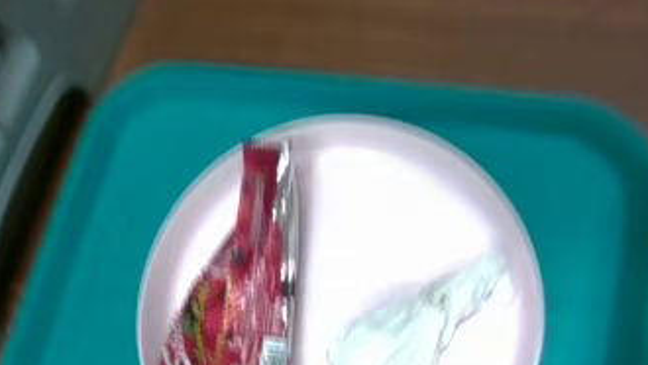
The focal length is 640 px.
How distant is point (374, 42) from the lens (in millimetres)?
367

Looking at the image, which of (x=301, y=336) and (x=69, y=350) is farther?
(x=69, y=350)

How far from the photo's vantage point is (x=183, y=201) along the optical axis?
0.331 metres

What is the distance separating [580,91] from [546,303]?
0.109 meters

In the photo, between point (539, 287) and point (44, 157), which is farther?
point (44, 157)

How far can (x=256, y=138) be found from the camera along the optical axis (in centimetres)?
33.5

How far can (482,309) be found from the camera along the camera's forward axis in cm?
29.1

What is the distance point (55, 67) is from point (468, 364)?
27.5cm

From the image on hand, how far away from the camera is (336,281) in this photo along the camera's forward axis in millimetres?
313

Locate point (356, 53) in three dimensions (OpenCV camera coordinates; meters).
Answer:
(0.017, -0.072, 0.367)

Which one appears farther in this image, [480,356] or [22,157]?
[22,157]

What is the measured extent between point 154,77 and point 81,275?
126 millimetres

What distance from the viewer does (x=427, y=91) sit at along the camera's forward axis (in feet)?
1.095

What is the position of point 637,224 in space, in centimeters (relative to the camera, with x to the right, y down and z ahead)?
(13.6, 1.9, 29.3)

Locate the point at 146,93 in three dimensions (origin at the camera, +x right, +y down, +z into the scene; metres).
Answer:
(-0.109, -0.054, 0.383)

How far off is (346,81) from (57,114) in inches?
6.75

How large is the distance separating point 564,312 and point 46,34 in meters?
0.303

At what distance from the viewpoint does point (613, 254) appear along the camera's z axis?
0.962 ft

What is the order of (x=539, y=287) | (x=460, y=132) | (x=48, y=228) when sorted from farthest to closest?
(x=48, y=228), (x=460, y=132), (x=539, y=287)

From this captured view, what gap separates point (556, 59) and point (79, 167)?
0.875 feet

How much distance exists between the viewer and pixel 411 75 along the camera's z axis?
35.3cm

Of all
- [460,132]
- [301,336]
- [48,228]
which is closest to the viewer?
[301,336]

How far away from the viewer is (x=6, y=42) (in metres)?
0.329
